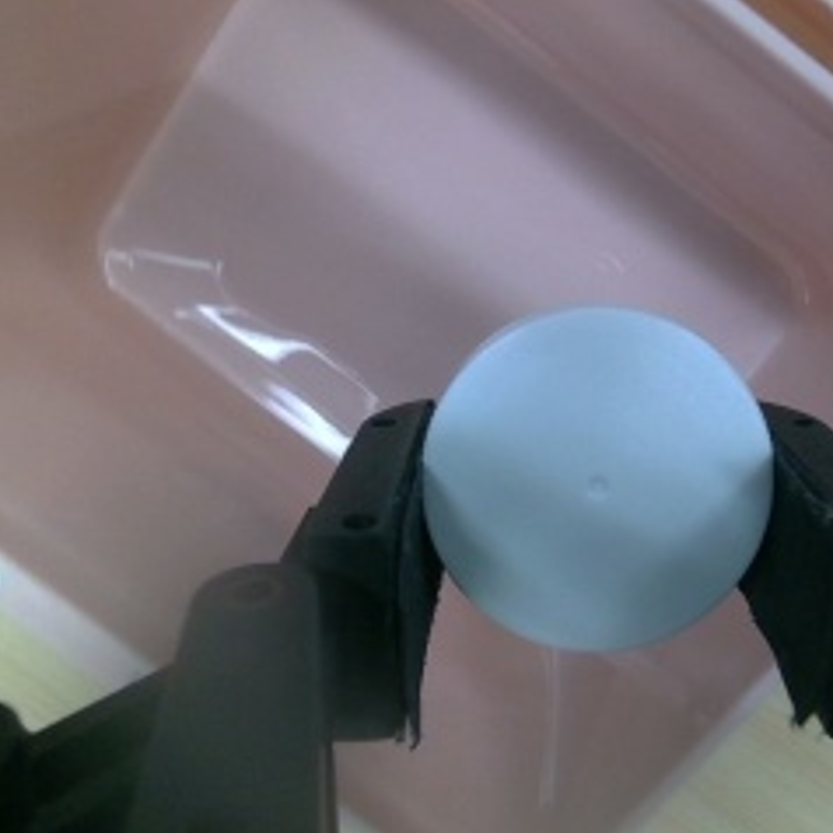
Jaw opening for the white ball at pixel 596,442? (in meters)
0.040
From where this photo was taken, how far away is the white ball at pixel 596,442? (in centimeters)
8.7
